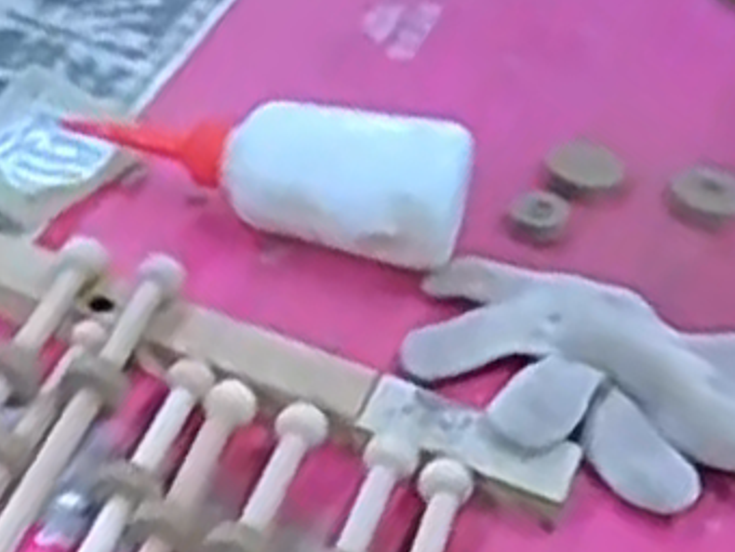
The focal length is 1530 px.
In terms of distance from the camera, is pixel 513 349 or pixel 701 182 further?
pixel 701 182

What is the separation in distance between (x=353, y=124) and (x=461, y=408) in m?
0.132

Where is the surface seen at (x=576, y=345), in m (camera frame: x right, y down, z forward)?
(0.083, 0.028, 0.622)

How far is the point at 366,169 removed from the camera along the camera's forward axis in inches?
24.78

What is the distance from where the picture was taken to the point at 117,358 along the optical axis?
0.553 metres

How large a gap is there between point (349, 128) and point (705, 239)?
18.1 cm

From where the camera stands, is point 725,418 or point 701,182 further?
point 701,182

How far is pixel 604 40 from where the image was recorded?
809mm

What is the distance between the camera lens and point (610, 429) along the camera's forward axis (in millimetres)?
590

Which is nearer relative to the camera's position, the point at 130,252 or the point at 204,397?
the point at 204,397

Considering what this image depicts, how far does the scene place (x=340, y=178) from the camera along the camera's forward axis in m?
0.629

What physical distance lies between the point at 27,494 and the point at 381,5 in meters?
0.404

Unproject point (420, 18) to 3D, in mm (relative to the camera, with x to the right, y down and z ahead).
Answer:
(27, -132, 806)

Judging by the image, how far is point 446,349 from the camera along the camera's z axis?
61.5 centimetres

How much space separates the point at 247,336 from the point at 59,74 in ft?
0.666

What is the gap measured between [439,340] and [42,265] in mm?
160

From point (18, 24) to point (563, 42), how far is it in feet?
0.920

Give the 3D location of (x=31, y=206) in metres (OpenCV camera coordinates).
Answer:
(-0.146, -0.030, 0.660)

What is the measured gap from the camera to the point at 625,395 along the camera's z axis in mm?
600

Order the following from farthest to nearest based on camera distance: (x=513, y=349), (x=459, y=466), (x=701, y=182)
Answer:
(x=701, y=182)
(x=513, y=349)
(x=459, y=466)

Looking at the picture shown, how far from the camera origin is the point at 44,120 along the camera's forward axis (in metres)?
0.694

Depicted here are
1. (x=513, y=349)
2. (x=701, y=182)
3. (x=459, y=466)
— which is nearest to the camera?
(x=459, y=466)

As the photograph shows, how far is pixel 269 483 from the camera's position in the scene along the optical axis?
0.557 metres
